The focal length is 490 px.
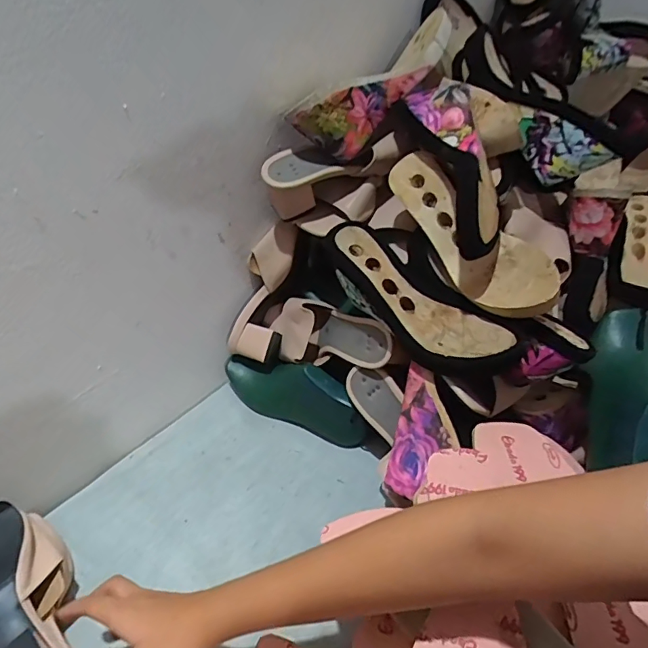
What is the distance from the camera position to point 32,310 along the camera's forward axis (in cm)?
46.1

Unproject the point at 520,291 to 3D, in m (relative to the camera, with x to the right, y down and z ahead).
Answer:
(0.193, -0.032, 0.477)

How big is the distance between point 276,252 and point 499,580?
464mm

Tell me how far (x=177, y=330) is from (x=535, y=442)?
1.428ft

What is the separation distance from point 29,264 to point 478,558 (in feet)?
1.435

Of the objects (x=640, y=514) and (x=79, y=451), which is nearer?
(x=640, y=514)

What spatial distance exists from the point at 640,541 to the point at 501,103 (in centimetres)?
45.2

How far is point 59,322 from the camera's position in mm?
490

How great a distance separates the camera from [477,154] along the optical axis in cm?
49.4

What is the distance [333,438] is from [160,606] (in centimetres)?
31.7

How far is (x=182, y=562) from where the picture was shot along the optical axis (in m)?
0.541

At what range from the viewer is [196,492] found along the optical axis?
60.6 cm

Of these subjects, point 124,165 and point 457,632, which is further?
point 124,165

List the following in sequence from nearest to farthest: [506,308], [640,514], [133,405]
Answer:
[640,514], [506,308], [133,405]

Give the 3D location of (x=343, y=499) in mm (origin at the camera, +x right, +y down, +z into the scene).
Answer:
(25, 217, 601)

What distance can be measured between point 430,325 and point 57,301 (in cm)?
37.8

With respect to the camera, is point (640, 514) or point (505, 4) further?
point (505, 4)

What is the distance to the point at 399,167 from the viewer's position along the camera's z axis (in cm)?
56.4

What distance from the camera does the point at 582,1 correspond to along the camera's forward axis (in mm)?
683

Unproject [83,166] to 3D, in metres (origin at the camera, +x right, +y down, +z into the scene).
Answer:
(-0.217, -0.142, 0.439)

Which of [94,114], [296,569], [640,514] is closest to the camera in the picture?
[640,514]

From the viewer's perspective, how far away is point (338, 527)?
0.459m

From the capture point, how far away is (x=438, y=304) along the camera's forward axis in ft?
1.741
